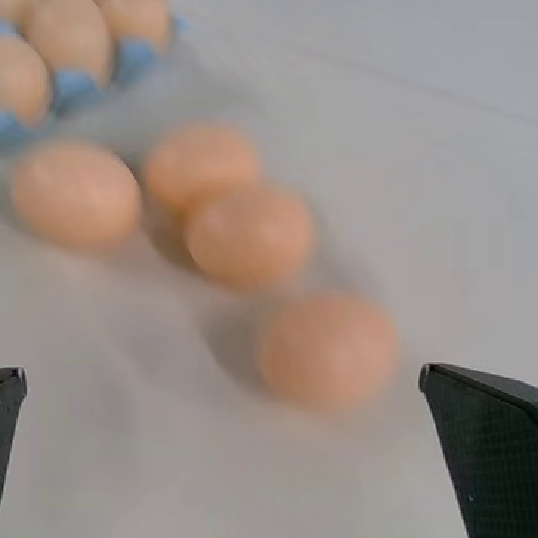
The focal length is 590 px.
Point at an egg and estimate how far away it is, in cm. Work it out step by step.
Location: (76, 192)
Endpoints: (12, 196), (141, 196)
Apparent span = 141 - 12 = 129 px
Physical span ≈ 5.3 cm
Depth = focal length · physical span / apparent span = 590 · 5.3 / 129 = 24.2 cm
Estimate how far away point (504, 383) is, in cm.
8.5
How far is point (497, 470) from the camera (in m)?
0.079
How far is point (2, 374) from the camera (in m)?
0.097
